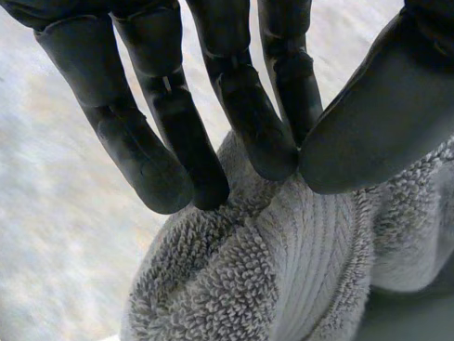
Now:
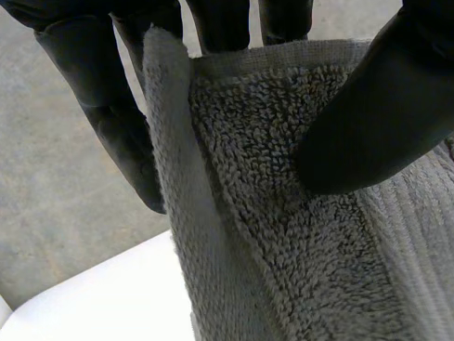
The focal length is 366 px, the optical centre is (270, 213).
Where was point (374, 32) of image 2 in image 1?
hidden
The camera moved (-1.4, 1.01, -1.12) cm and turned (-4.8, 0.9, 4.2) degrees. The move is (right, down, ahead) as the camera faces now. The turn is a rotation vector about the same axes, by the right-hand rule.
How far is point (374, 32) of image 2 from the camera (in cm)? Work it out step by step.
Match in image 1: hidden, so can't triangulate
Depth: about 74.5 cm
